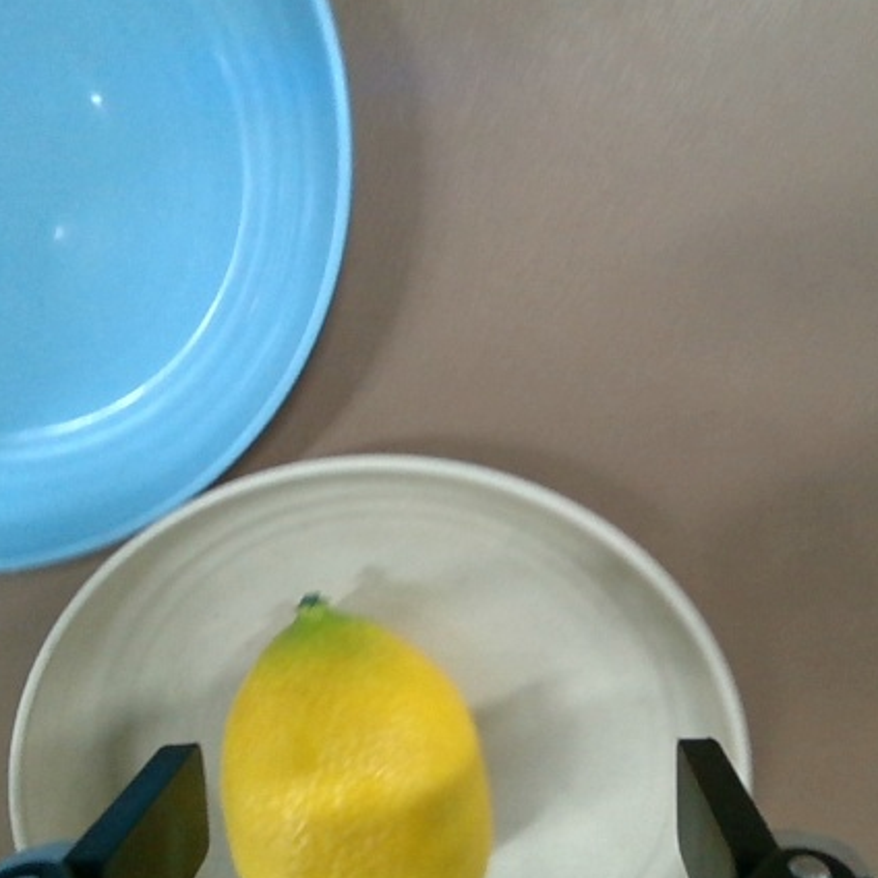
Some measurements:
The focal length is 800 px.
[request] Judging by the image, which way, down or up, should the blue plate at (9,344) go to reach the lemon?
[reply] Down
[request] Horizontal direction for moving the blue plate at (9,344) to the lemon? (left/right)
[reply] Right
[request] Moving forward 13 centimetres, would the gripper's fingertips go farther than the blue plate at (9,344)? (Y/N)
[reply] Y
